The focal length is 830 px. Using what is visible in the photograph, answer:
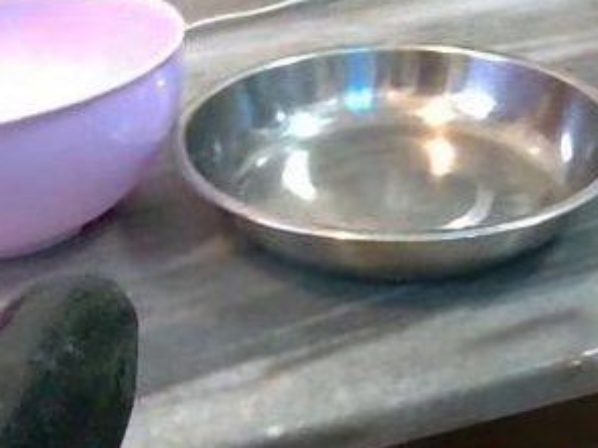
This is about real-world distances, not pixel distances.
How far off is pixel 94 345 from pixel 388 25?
16.52 inches

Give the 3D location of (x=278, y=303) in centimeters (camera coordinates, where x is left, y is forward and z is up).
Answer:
(0.6, 25.6, -2.5)

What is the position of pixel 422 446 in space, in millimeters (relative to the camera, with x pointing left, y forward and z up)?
(-35, 226, -63)

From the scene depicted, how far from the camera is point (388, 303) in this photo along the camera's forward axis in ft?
0.826

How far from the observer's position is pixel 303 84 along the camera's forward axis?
336 millimetres

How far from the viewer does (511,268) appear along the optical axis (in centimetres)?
26.1

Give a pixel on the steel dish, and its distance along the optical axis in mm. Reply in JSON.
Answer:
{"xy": [402, 153], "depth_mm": 323}

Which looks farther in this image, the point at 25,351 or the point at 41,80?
the point at 41,80

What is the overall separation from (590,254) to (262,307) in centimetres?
10.9

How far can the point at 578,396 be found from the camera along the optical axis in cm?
23.2

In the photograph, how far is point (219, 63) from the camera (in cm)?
43.1

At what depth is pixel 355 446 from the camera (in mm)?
219

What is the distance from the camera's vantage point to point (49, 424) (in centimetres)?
7.3

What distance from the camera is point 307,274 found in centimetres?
26.7

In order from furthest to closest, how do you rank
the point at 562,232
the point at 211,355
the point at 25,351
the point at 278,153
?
the point at 278,153
the point at 562,232
the point at 211,355
the point at 25,351

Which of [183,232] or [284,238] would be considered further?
[183,232]

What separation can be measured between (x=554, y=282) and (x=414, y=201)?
0.216 ft

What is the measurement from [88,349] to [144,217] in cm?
21.9
